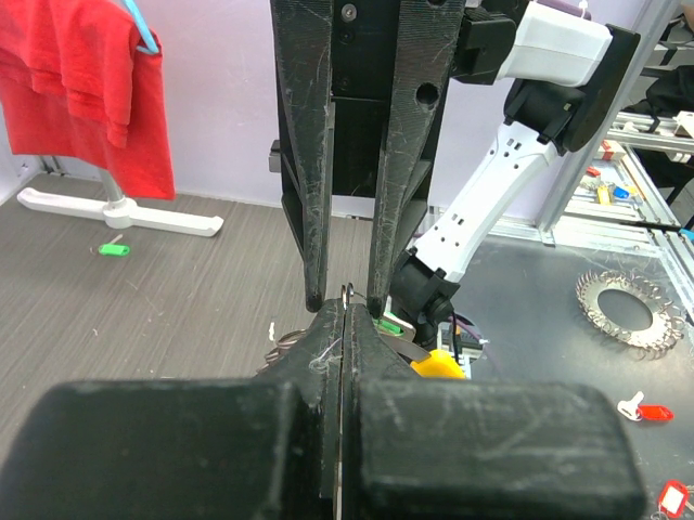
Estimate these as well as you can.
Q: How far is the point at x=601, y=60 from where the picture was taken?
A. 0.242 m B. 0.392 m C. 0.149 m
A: B. 0.392 m
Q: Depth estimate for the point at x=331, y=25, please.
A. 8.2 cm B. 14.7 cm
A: B. 14.7 cm
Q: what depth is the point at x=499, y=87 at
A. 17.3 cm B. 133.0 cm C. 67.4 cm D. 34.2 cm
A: C. 67.4 cm
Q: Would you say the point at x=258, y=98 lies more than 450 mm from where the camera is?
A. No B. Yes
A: B. Yes
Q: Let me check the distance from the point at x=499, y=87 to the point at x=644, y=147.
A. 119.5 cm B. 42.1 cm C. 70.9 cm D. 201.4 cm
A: C. 70.9 cm
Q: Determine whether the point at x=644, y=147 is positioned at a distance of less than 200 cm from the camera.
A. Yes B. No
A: A. Yes
